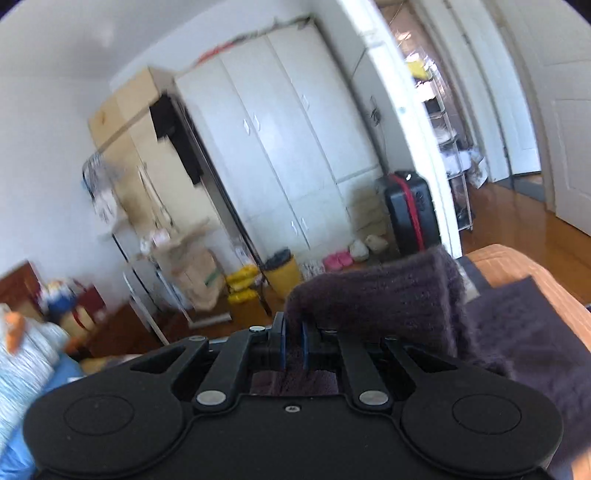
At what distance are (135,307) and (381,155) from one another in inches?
75.83

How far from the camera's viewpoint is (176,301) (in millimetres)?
1858

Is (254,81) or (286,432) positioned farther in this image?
(254,81)

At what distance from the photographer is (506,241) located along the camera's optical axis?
128.2 centimetres

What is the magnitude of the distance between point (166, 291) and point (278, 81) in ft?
5.533

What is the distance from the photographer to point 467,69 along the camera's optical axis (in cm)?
163.8

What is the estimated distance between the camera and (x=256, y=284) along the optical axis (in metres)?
2.018

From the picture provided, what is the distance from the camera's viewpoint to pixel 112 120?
1689mm

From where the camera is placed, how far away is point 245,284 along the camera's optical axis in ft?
6.628

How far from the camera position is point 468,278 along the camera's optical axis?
1.765 ft

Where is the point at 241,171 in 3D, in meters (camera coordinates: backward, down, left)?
(-1.790, -0.585, 0.331)

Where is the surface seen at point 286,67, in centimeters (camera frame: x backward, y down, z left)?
(-152.8, -128.0, 2.1)

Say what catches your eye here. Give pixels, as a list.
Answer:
- dark knit sweater [377, 292]

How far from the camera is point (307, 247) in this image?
6.616 ft

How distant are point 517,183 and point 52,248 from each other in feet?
12.049

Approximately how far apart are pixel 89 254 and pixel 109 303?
0.382 metres

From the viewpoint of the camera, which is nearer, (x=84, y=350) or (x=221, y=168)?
(x=84, y=350)
